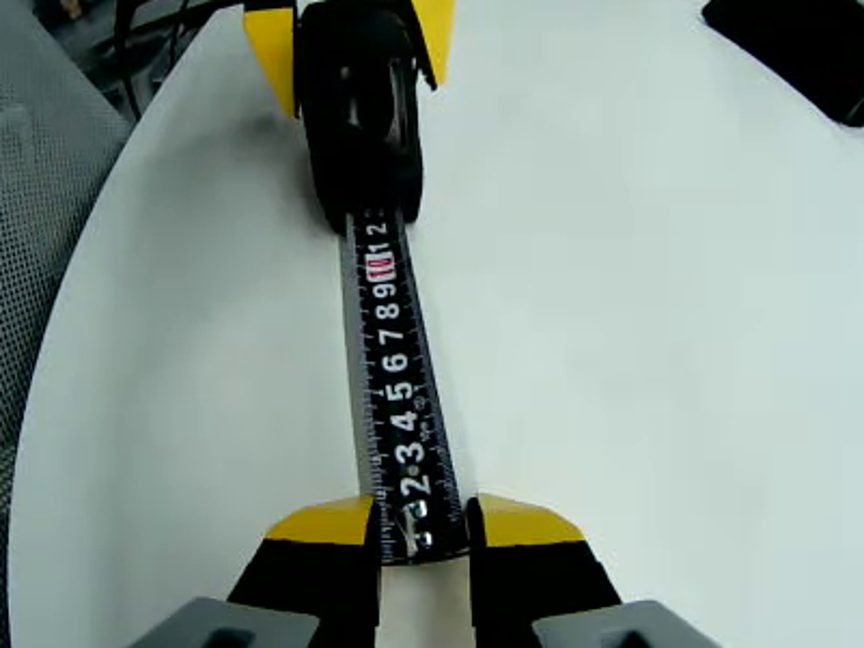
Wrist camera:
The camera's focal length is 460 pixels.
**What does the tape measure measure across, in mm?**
25 millimeters

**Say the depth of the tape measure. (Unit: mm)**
122 millimeters

